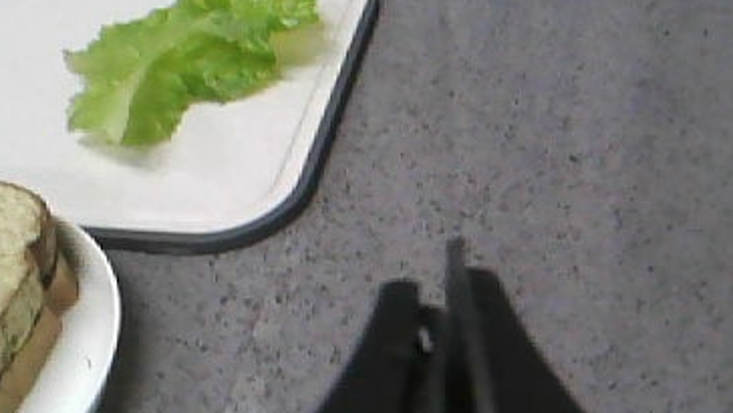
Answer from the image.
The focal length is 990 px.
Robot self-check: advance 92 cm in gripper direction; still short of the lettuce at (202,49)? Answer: No.
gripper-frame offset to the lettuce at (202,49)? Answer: Left 11.9 cm, then down 9.3 cm, then forward 38.6 cm.
